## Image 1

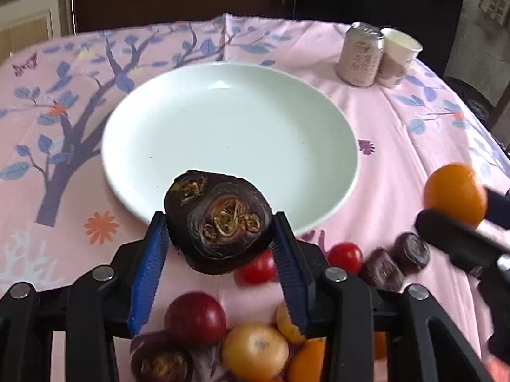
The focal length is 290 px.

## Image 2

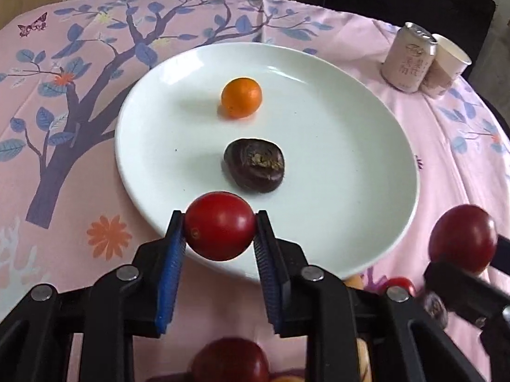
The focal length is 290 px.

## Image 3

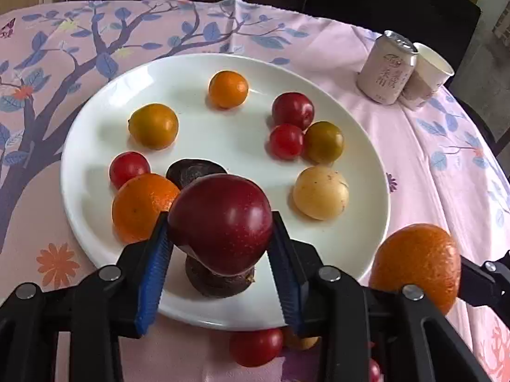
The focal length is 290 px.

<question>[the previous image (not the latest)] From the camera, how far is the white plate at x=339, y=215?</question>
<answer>Seen from the camera, the white plate at x=339, y=215 lies at a depth of 8.1 inches.</answer>
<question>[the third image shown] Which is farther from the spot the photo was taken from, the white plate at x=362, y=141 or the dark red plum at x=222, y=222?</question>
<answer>Ranking the white plate at x=362, y=141 and the dark red plum at x=222, y=222 by depth, the farther comes out as the white plate.</answer>
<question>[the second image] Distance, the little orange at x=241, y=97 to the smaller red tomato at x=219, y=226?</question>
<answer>The little orange at x=241, y=97 and the smaller red tomato at x=219, y=226 are 6.3 inches apart.</answer>
